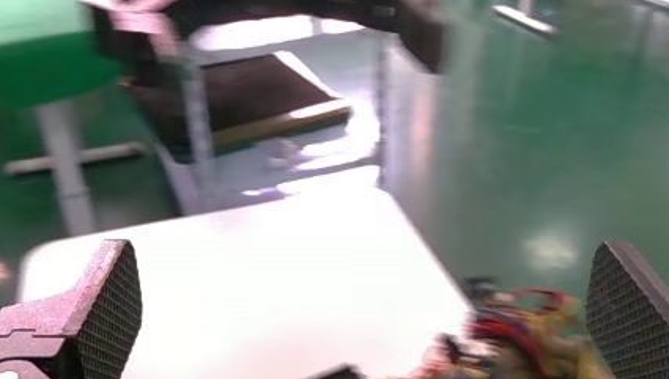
* **the spot at <365, 183> z-depth (meters):** 1.63
* **camera range to the spot at <329, 260> (meters):** 0.99
* **the spot at <328, 271> depth estimate (meters):** 0.97
* **the spot at <384, 198>–the spot at <27, 18> distance (meters):** 0.84
* **shallower of the spot at <488, 241> and the spot at <27, 18>:** spot at <27, 18>
* **the spot at <641, 32> camera range (meters):** 3.38
* **Distance (the spot at <488, 241>, the spot at <365, 183>) (meters):** 0.57
